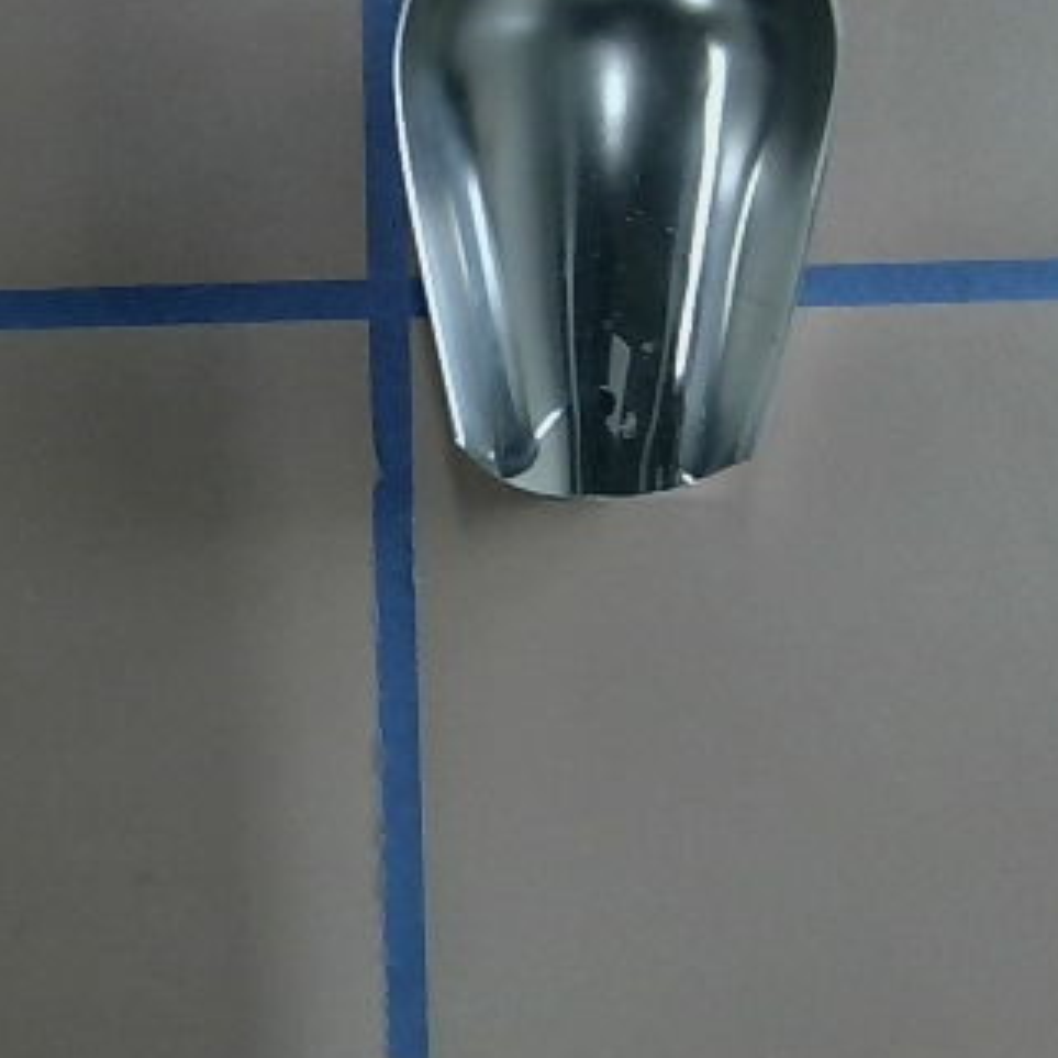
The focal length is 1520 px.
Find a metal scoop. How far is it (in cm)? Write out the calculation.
Position in the image: (621, 21)
Edge pixels: (403, 19), (835, 19)
Apparent span = 835 − 403 = 432 px
Actual span ≈ 9.4 cm
Depth = focal length × actual span ÷ apparent span = 1520 × 9.4 ÷ 432 = 33.1 cm
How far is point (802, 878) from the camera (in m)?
0.361
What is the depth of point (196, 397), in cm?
37.8
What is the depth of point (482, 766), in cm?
36.7
